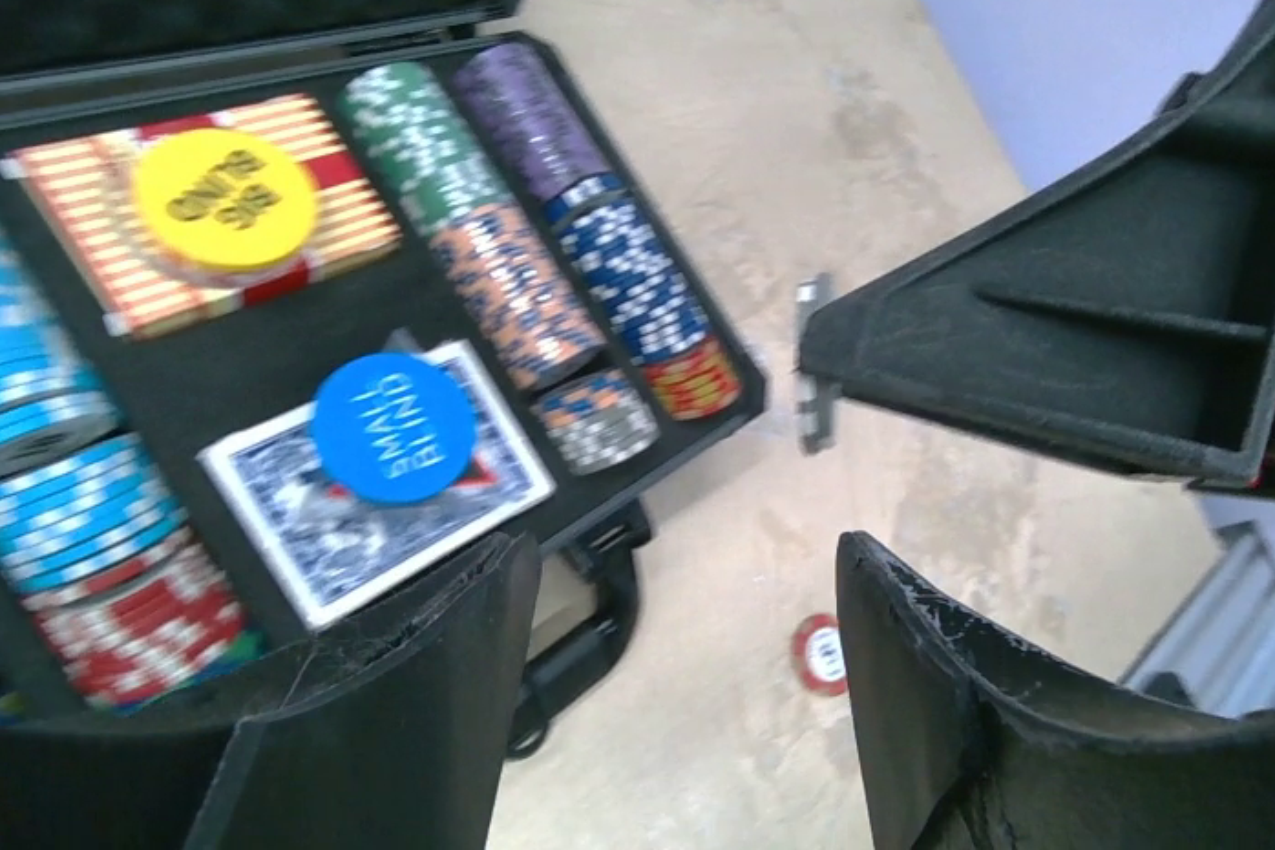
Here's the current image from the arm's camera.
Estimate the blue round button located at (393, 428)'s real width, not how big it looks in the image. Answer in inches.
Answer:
About 1.9 inches.
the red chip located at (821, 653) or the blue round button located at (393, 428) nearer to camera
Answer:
The blue round button is closer to the camera.
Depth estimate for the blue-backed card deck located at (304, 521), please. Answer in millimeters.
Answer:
240 millimeters from the camera.
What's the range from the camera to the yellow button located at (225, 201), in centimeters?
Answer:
I'd estimate 24.4 centimeters.
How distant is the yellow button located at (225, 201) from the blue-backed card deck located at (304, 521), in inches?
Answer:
That's roughly 4.1 inches.
